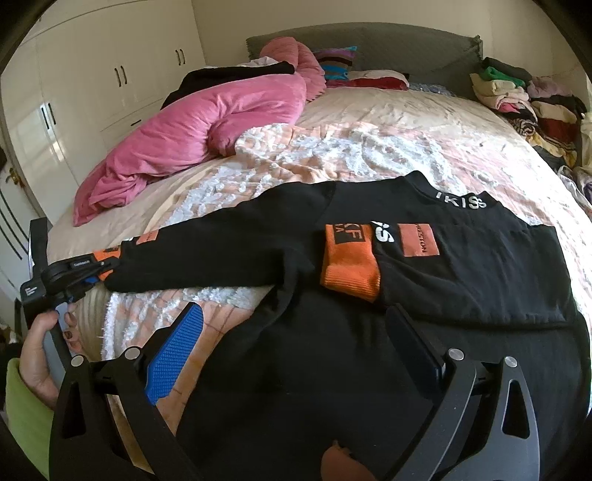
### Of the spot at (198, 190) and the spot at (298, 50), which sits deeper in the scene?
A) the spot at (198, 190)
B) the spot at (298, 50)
B

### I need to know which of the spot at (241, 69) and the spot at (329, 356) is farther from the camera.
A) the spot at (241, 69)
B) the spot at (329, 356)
A

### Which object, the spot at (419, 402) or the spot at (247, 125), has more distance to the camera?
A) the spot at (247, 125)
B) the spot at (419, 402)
A

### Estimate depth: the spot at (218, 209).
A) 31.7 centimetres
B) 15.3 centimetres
A

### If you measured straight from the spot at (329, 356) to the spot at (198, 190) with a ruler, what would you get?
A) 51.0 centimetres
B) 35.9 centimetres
B

